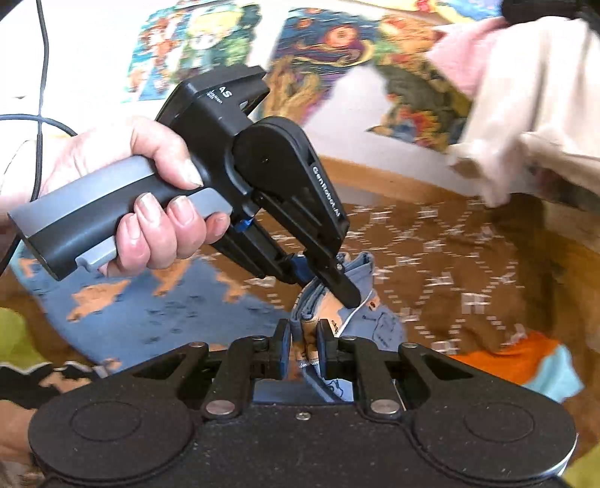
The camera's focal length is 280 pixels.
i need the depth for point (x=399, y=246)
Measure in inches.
I'd estimate 18.1 inches.
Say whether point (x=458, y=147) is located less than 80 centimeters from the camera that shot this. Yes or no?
Yes.
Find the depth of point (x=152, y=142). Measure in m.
I'd estimate 0.118 meters.
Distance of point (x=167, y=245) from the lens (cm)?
12.4 centimeters.
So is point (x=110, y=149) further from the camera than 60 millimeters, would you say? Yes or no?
Yes.
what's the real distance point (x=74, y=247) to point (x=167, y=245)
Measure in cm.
That's roughly 4.7 centimeters.
